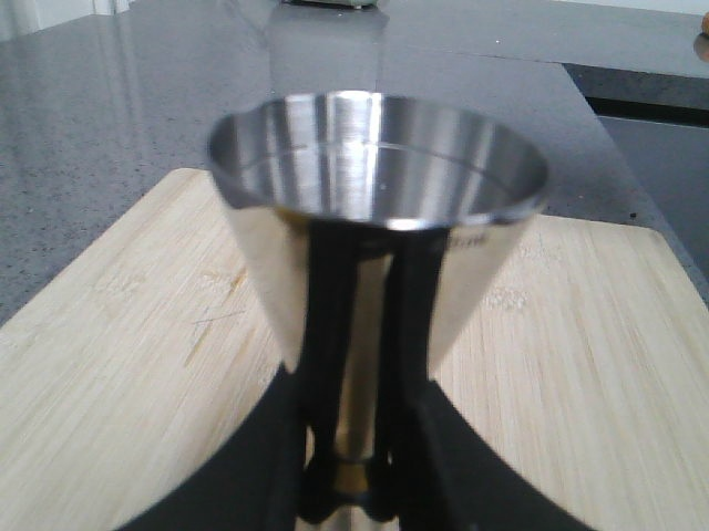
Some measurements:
- Give the horizontal offset in the image from the fingertips to the jigger. Tell me briefly.
- 0.2 in right, roughly.
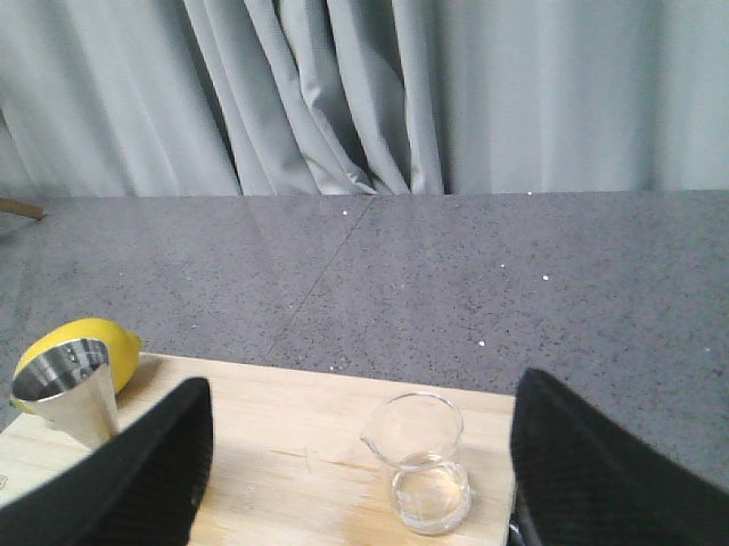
- Give the horizontal offset in the image from the fingertips to the lemon. Tell me briefly.
- 7.1 in left, roughly.
